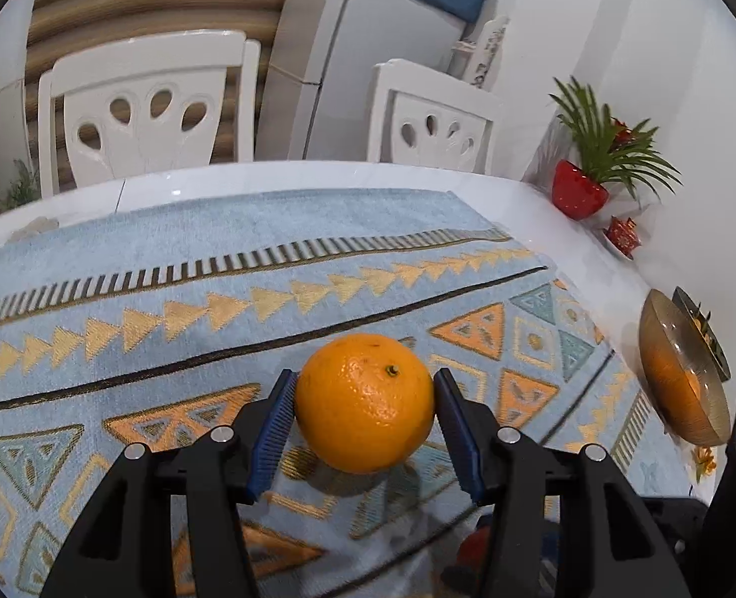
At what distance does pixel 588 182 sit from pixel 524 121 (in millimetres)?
226

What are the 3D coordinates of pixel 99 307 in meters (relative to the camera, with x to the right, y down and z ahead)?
(-0.162, 0.005, 0.135)

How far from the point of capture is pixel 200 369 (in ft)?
0.455

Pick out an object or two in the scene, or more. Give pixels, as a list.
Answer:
- wooden bowl (680, 374)

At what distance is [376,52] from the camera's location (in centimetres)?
76.5

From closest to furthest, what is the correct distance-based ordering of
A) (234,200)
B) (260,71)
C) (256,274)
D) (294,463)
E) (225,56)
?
(294,463)
(256,274)
(234,200)
(225,56)
(260,71)

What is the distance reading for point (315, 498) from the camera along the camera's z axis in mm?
119

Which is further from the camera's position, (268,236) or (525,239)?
(525,239)

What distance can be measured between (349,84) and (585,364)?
0.990 m

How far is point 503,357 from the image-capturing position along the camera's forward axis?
8.25 inches

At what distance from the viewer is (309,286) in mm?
200

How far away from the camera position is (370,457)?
9.3 cm

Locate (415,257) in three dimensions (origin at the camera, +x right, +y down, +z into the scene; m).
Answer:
(0.040, -0.035, 0.258)

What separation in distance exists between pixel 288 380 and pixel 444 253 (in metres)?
0.208

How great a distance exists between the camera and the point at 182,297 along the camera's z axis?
162 mm

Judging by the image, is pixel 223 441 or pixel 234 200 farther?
pixel 234 200

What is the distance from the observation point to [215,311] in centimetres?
16.3

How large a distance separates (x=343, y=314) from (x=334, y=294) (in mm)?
16
